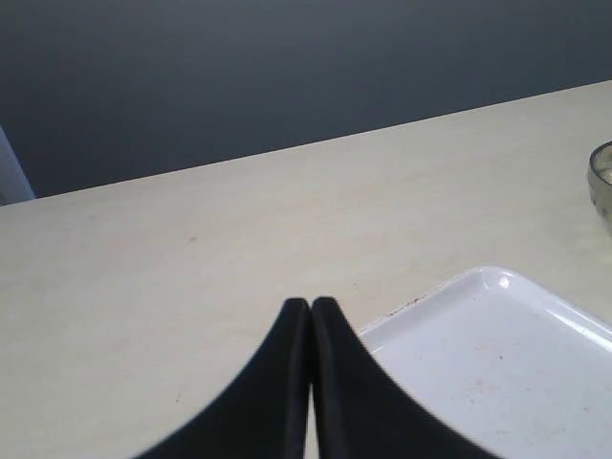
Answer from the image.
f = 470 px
**Which is nearer to us in this shot, the white tray near (x=496, y=363) or pixel (x=434, y=76)?**
The white tray near (x=496, y=363) is closer to the camera.

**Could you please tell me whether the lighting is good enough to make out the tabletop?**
Yes, the tabletop is evenly lit and easy to make out.

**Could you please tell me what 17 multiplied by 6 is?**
102

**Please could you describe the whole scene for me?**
A pale tabletop fills most of the view, with a dark backdrop beyond its far edge. A white tray lies at the lower right, and part of a greyish, shiny round container shows at the right edge. The dark gripper reaches in from the bottom of the photo.

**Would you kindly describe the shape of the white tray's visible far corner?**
Smoothly rounded

